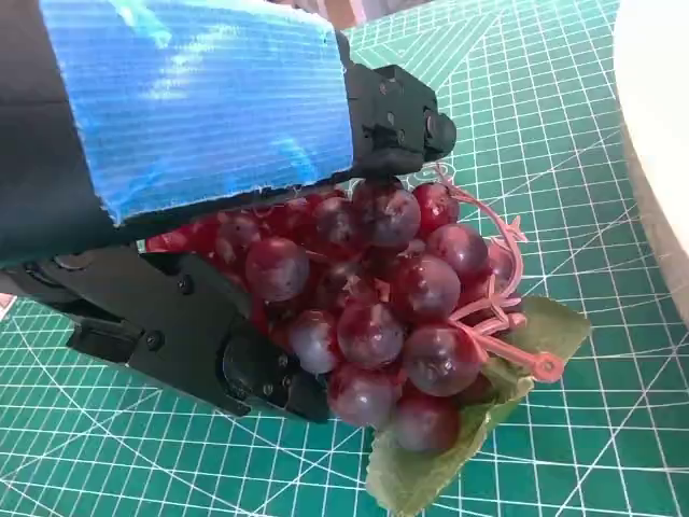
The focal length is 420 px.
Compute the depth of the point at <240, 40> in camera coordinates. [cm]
6.1 centimetres
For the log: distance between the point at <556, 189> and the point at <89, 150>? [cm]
16.1 centimetres
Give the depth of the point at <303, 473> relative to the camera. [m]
0.126 metres
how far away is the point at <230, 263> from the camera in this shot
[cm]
11.4 centimetres
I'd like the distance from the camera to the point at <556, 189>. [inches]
6.4 inches
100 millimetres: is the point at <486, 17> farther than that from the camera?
Yep
